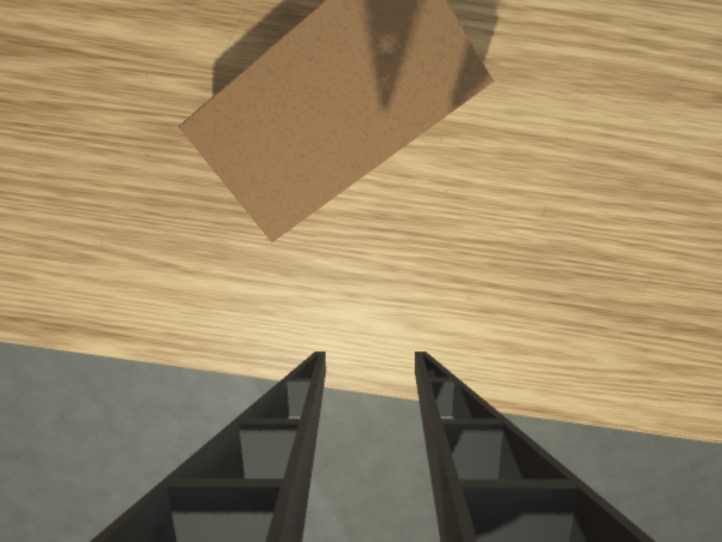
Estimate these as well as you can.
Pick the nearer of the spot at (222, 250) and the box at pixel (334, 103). box at pixel (334, 103)
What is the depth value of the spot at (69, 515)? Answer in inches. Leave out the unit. 54.0
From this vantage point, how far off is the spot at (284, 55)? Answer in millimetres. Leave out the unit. 207
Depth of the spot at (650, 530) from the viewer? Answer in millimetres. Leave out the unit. 1289
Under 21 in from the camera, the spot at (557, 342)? Yes
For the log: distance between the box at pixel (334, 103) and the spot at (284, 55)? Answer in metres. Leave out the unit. 0.031
